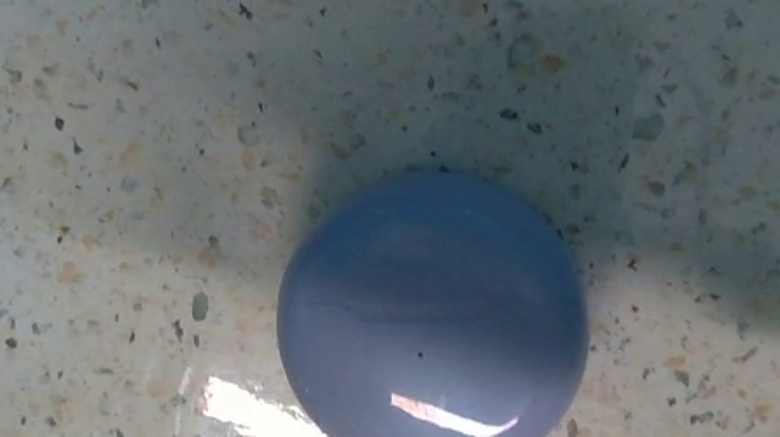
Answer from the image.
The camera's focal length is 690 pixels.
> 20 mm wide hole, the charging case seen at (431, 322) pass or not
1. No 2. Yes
1.
